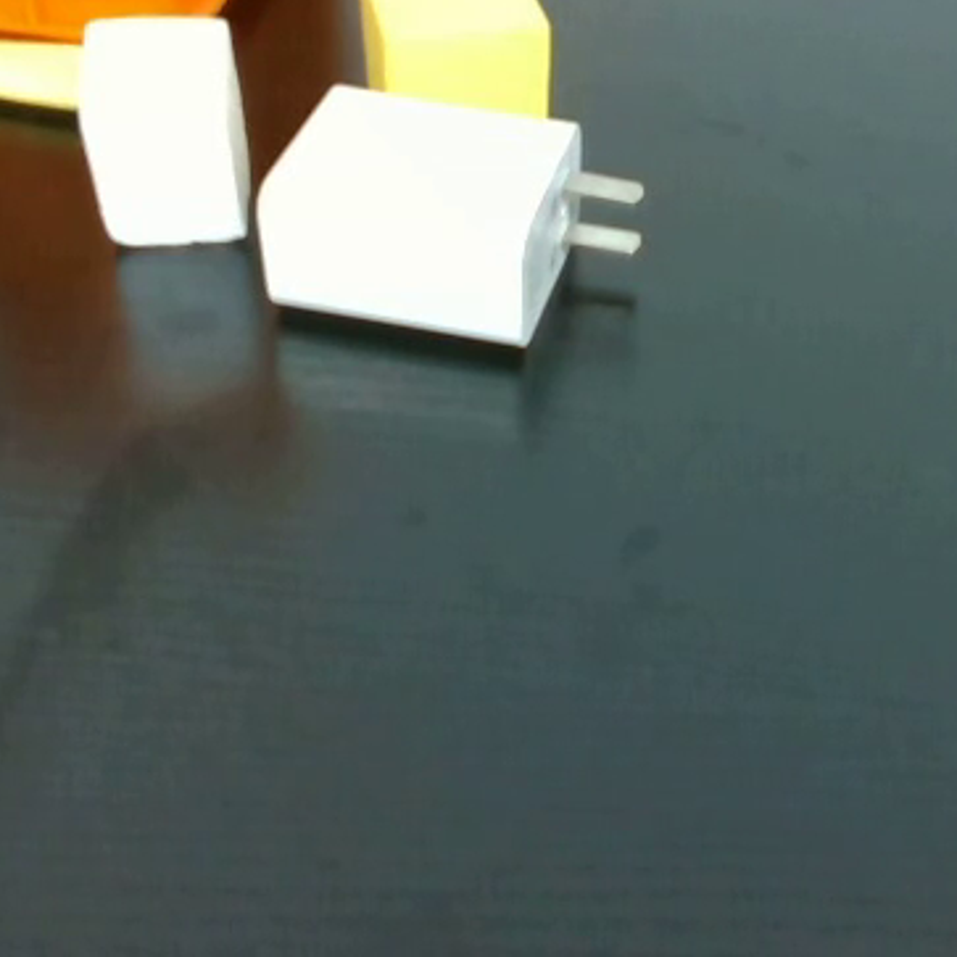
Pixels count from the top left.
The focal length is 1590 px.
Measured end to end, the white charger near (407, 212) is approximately 3.7 inches.
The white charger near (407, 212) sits 14.7 inches from the camera.
